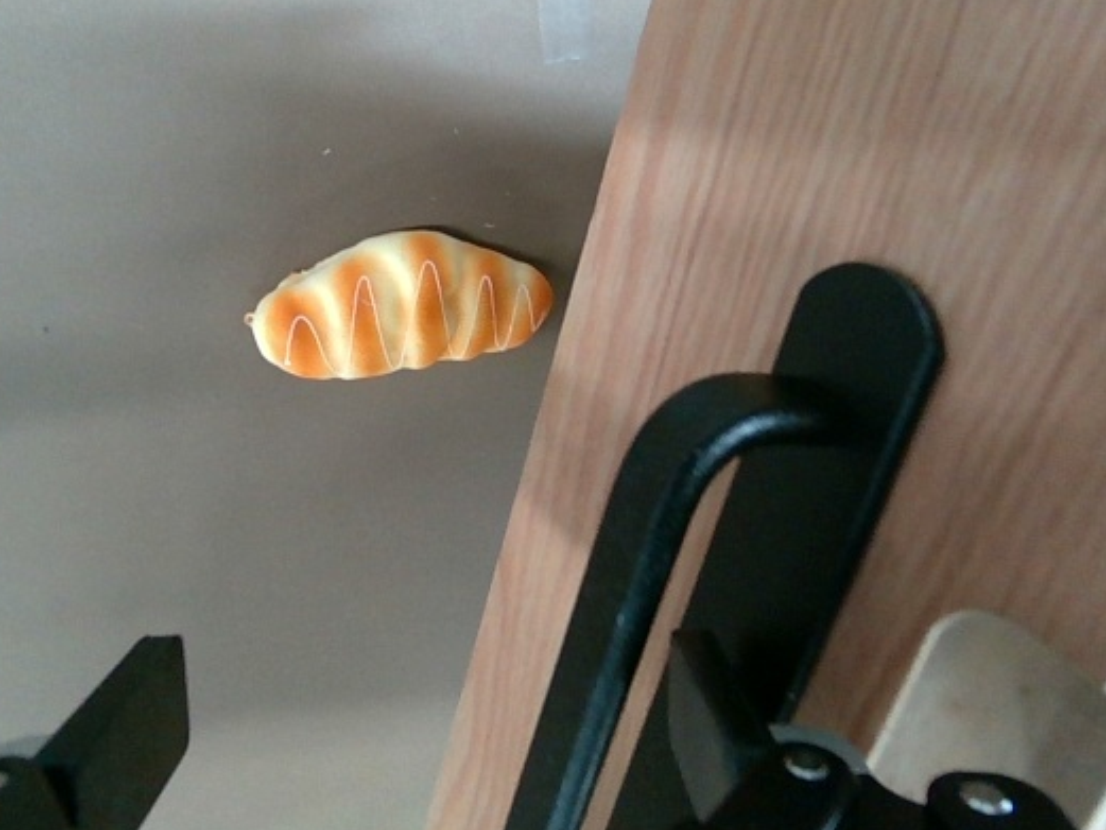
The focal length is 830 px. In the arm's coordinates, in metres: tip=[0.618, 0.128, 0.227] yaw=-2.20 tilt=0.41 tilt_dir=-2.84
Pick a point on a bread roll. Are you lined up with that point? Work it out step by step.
Bread roll: pixel (402, 302)
Going straight down, the gripper lands at: (287, 283)
Error right in the image ≈ 0.044 m
Error up in the image ≈ -0.008 m
Image right, in the arm's axes = (cos(yaw), sin(yaw)) = (cos(-2.20), sin(-2.20)) = (-0.589, -0.808)
Image up, in the arm's axes = (-sin(yaw), cos(yaw)) = (0.808, -0.589)
Move = error right × image right + error up × image up = 0.044 × (-0.589, -0.808) + (-0.008) × (0.808, -0.589) = (-0.032, -0.031) m
Goal = tip + move = (0.618, 0.128) + (-0.032, -0.031) = (0.586, 0.097) m
Length of the move = √((-0.032)² + (-0.031)²) = 0.045 m
Lined up (within 0.02 m)? 0.045 ≥ 0.02, so no
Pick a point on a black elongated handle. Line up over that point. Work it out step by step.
Black elongated handle: pixel (701, 608)
Going straight down, the gripper lands at: (287, 283)
Error right in the image ≈ 0.047 m
Error up in the image ≈ 0.006 m (as if seen from straight overhead; perspective puts the point's pixel below the landing spot)
Image right, in the arm's axes = (cos(yaw), sin(yaw)) = (cos(-2.20), sin(-2.20)) = (-0.589, -0.808)
Image up, in the arm's axes = (-sin(yaw), cos(yaw)) = (0.808, -0.589)
Move = error right × image right + error up × image up = 0.047 × (-0.589, -0.808) + 0.006 × (0.808, -0.589) = (-0.023, -0.042) m
Goal = tip + move = (0.618, 0.128) + (-0.023, -0.042) = (0.595, 0.086) m
Length of the move = √((-0.023)² + (-0.042)²) = 0.048 m
Lined up to begin with (within 0.02 m)? 0.048 ≥ 0.02, so no
